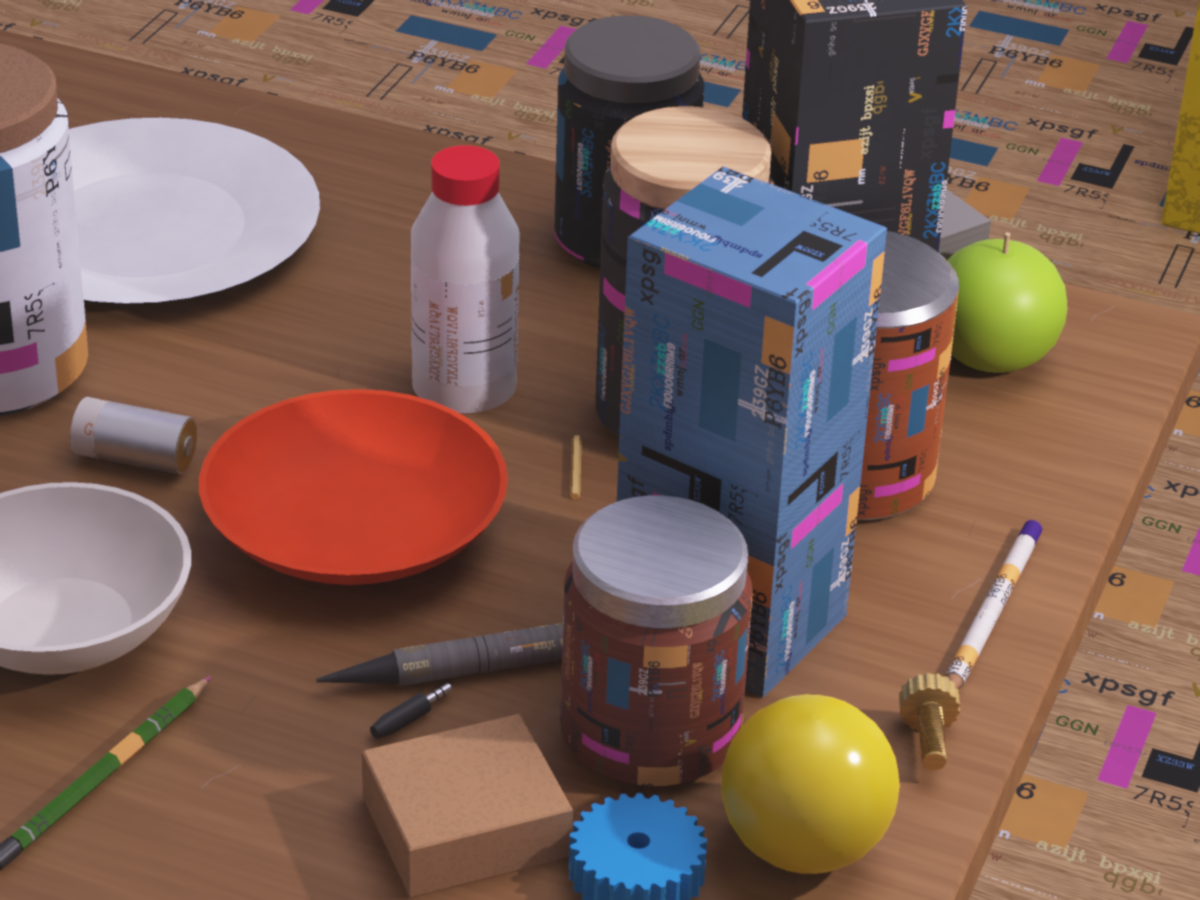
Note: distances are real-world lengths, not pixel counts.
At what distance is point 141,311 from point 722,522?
1.297ft

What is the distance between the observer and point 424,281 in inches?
51.69

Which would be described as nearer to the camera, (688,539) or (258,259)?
(688,539)

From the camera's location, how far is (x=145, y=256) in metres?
1.437

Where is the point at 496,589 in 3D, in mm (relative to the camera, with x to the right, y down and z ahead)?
(-44, 59, 1245)

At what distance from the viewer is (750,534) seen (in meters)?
1.151

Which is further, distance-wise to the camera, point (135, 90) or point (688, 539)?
point (135, 90)

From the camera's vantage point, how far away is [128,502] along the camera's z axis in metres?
1.233

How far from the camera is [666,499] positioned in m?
1.140

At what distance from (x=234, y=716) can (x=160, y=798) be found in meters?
0.054

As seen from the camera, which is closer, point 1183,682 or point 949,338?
point 949,338

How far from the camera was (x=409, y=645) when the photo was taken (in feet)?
3.982

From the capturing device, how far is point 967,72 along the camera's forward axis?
3567 mm

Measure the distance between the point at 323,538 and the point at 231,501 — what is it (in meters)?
0.043

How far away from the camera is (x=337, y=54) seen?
355.5 centimetres

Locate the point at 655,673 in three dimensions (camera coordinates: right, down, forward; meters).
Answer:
(0.021, 0.084, 1.107)

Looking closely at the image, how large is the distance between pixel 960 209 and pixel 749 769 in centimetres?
43.0

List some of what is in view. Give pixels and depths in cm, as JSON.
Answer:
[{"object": "bowl", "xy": [353, 485], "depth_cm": 129.4}, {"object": "jar", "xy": [655, 640], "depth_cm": 110.0}]
